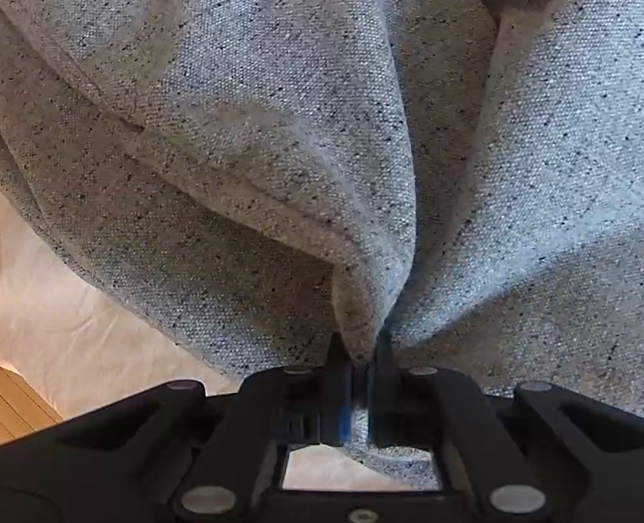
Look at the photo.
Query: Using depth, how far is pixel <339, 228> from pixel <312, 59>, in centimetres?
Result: 5.7
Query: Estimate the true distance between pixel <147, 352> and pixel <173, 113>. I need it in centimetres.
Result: 10.5
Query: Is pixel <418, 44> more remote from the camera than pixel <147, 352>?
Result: No
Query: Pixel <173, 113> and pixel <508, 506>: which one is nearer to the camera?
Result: pixel <508, 506>
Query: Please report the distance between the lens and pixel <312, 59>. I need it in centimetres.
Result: 15.5
